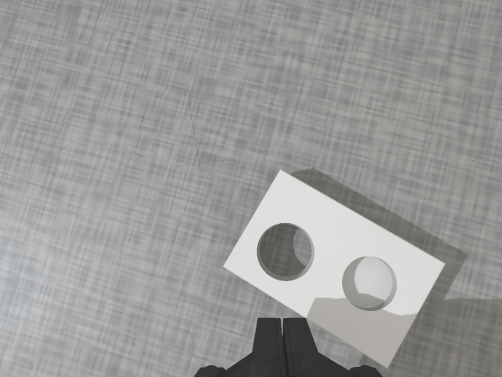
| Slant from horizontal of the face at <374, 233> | 0 deg |
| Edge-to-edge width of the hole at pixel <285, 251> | 0.024 m |
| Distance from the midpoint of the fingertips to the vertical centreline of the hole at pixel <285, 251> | 0.026 m |
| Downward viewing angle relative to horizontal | 82 deg |
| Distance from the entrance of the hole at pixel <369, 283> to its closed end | 0.007 m |
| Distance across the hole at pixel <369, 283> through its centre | 0.022 m |
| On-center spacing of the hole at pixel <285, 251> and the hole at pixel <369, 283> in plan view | 0.036 m |
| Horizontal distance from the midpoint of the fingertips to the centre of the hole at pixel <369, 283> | 0.037 m |
